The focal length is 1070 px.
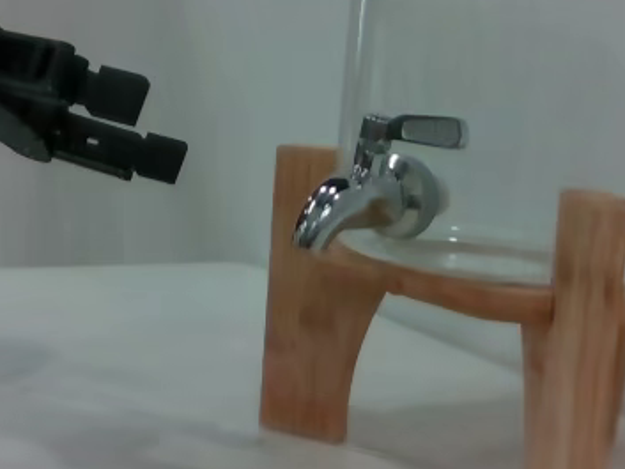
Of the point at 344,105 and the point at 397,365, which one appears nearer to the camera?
the point at 344,105

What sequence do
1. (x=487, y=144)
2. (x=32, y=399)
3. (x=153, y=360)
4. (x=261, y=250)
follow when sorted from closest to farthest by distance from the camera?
(x=487, y=144) < (x=32, y=399) < (x=153, y=360) < (x=261, y=250)

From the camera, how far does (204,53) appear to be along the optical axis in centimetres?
98.4

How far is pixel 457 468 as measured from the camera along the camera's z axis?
1.734 ft

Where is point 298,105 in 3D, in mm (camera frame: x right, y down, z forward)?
(-12, -106, 881)

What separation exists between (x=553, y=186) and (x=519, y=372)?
0.308m

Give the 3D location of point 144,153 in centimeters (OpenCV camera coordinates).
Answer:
(-7.0, -3.4, 44.3)

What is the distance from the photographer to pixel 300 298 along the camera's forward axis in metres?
0.521

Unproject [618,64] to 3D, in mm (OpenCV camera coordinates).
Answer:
(119, -66, 424)

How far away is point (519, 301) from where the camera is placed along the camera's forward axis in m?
0.420

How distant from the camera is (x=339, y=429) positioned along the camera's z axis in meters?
0.541

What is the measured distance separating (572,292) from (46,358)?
352 millimetres

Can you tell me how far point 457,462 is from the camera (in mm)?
537

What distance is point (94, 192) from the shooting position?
1.159 metres

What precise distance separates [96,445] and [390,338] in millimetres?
301

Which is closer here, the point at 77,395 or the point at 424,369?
the point at 77,395

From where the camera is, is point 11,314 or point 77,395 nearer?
point 77,395

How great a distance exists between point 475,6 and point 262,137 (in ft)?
1.660

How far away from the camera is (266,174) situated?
3.022 ft

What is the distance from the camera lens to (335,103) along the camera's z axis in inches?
33.34

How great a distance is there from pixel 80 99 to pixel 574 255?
0.195 m

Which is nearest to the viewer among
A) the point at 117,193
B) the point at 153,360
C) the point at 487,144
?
the point at 487,144

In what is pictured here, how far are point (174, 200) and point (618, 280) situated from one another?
68.2 cm
